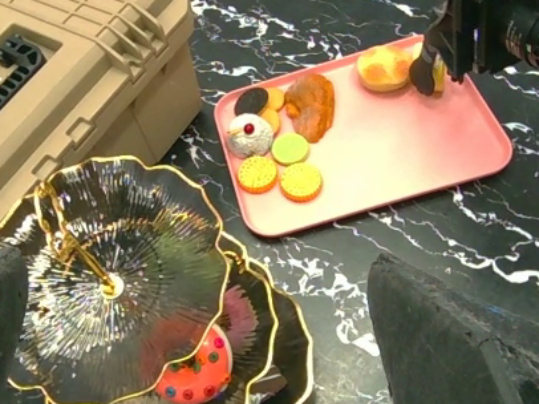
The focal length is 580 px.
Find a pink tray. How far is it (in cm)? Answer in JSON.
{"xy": [412, 144], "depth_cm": 66.5}
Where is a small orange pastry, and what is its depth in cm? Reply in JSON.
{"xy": [255, 174], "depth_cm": 67.6}
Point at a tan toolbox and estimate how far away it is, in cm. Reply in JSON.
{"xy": [48, 84], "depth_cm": 53.7}
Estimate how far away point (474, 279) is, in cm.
57.2
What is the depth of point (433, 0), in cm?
77.8
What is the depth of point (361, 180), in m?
0.654
